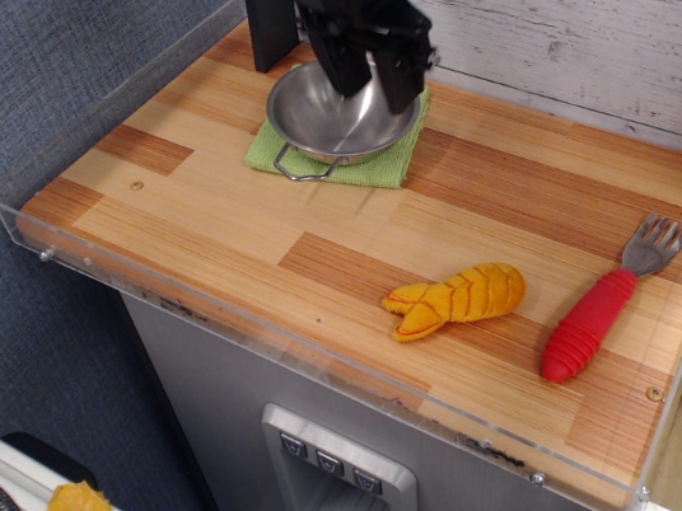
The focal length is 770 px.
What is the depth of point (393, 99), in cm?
44.7
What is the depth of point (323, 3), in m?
0.426
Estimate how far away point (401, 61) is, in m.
0.426
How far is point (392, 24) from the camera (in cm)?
41.1
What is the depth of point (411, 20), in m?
0.409
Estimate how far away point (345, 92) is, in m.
0.481
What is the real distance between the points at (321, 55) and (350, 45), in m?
0.021
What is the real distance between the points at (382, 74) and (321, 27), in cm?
4.9
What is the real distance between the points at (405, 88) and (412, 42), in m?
0.034
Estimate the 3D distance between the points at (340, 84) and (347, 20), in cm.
6.0
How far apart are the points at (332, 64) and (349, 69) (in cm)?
1.6
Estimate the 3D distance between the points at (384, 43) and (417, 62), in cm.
2.1
